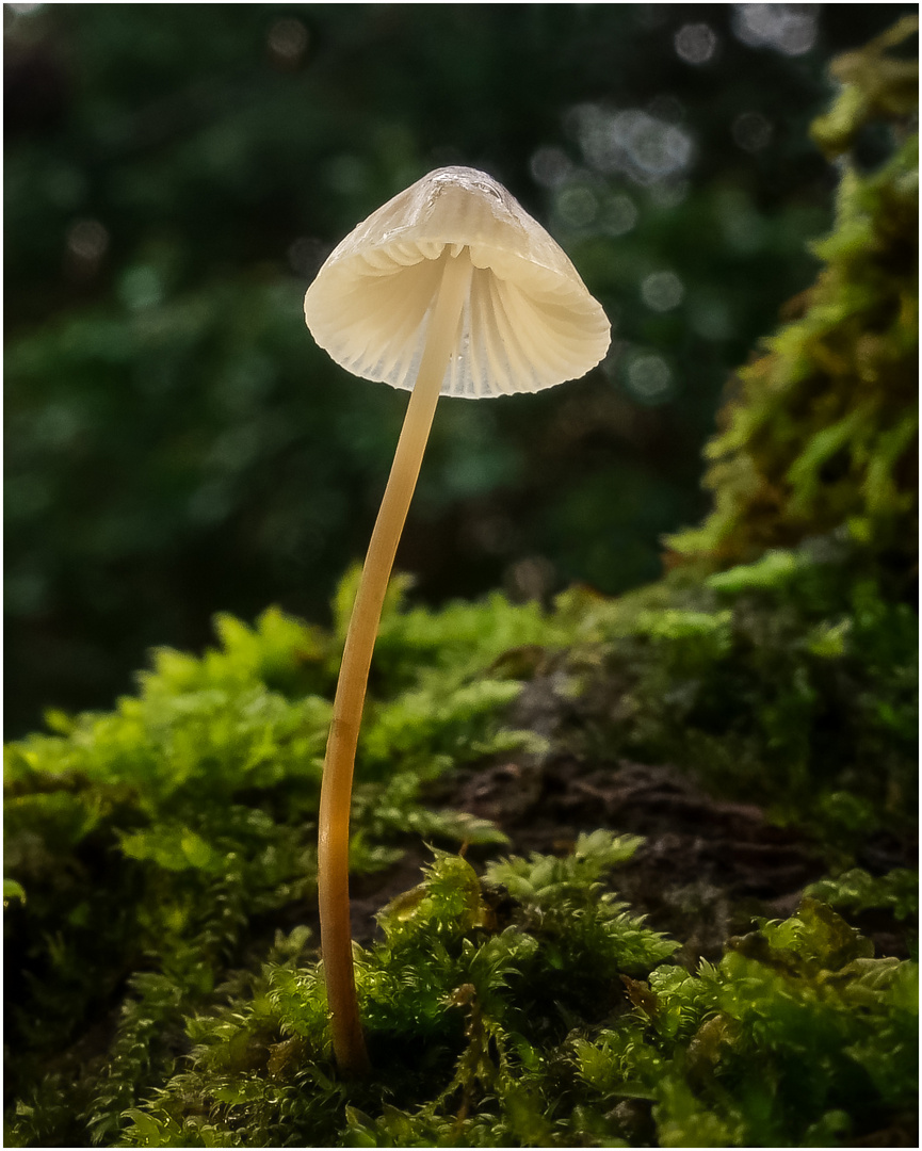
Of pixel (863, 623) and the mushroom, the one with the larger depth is pixel (863, 623).
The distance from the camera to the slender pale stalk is 2.2 inches.
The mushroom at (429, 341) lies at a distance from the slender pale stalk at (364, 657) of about 0.7 inches.
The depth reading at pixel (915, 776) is 3.0 inches.
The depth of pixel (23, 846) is 2.9 inches.
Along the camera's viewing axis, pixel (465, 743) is 3.3 inches out.
